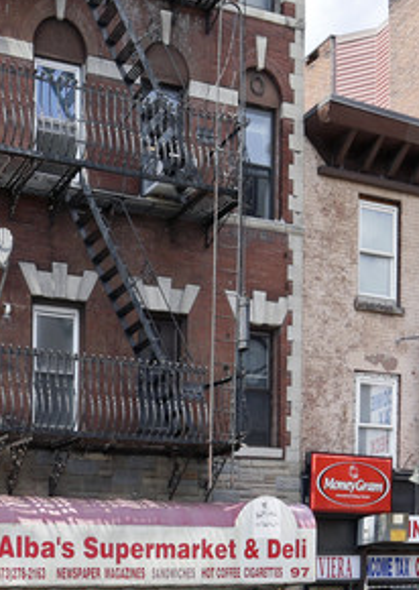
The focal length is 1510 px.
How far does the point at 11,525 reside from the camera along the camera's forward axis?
1939 centimetres

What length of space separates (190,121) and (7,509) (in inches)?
253

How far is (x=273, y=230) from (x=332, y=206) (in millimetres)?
1373

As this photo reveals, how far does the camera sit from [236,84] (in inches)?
914

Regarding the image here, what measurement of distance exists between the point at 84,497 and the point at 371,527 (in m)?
5.01

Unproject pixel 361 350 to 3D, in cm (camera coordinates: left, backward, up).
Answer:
(-238, -2439, -87)

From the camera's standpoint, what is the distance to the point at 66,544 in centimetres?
1970

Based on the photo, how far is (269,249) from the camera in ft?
76.6

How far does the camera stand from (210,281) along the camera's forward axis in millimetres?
22519

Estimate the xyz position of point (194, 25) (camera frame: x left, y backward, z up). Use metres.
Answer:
(0.22, -22.85, 4.09)

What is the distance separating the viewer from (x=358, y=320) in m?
24.4

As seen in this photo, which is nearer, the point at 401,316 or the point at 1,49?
the point at 1,49

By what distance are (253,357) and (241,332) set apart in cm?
93

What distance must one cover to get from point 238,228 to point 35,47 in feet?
13.4

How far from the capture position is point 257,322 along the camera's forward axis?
23108 millimetres

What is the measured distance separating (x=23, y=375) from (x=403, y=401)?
7232 millimetres

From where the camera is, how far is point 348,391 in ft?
79.5

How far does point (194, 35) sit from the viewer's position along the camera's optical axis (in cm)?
2284

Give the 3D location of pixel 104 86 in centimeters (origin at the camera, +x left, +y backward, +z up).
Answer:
(151, -2178, 302)

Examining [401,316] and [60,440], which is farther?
[401,316]
